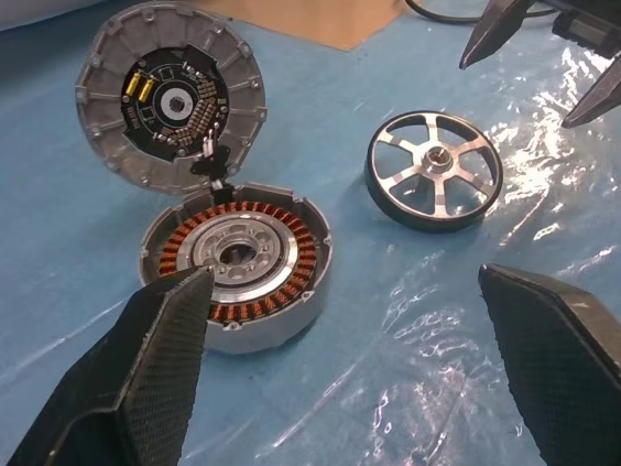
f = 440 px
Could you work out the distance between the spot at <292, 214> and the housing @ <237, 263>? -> 1.6in
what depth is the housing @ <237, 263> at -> 8.4in
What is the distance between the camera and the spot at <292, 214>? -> 9.2in
